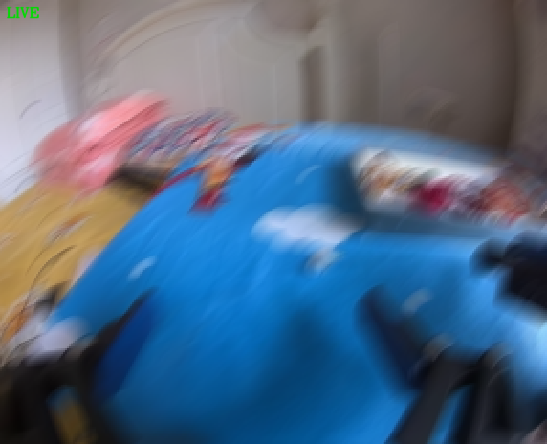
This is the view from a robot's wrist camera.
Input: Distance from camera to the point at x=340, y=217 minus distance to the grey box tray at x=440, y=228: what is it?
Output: 4.8 cm.
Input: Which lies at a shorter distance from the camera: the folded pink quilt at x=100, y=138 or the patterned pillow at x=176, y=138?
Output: The patterned pillow.
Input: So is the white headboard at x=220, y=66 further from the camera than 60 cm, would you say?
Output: Yes.
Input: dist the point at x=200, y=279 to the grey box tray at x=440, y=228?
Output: 21.1 cm.
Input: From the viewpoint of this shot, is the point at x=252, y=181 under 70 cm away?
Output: Yes.
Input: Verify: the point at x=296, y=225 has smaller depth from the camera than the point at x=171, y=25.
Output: Yes.
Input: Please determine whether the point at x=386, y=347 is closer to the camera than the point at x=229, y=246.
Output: Yes.
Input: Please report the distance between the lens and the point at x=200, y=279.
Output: 17.7 cm.
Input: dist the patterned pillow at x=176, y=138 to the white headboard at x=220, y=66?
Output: 47.1 cm.
